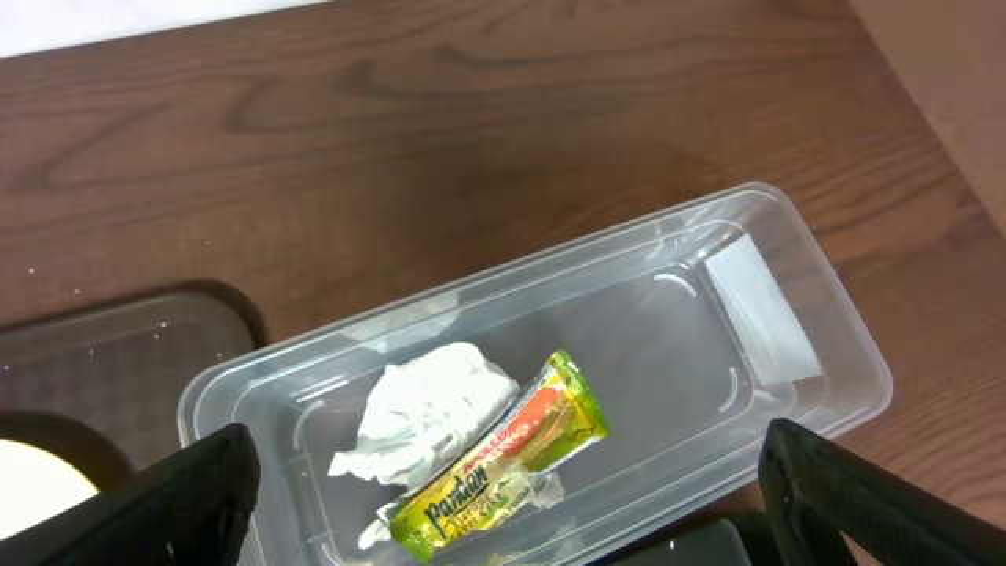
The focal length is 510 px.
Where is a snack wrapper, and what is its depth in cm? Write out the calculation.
Position in the image: (554, 423)
Edges: (478, 443), (530, 498)
Span in the image = sqrt((530 - 478)^2 + (498 - 443)^2) = 76 px
Physical span ≈ 4.2 cm
Distance from the camera = focal length * physical span / span in the image = 510 * 4.2 / 76 = 28.2 cm
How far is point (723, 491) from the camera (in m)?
0.31
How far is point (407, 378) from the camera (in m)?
0.30
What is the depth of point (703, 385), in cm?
34.1
